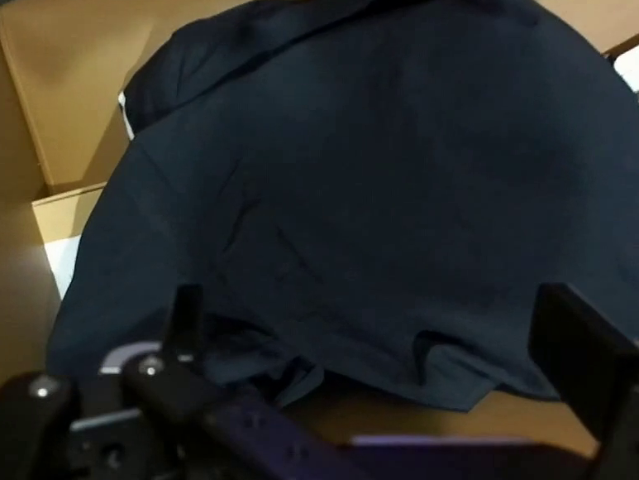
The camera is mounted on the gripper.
1. What's the z-distance of pixel x=183, y=72 from the camera?
58 centimetres.
2. Find the depth of pixel x=510, y=33.
48 centimetres.
3. Need the closer of pixel x=29, y=131 and pixel x=414, y=108 to the camera.
Pixel x=414, y=108.
4. Depth reading at pixel x=364, y=112?
51 centimetres.
5. In terms of distance from the camera, does pixel x=178, y=175 exceed pixel x=484, y=45? Write 1 for yes and 0 for no.
1
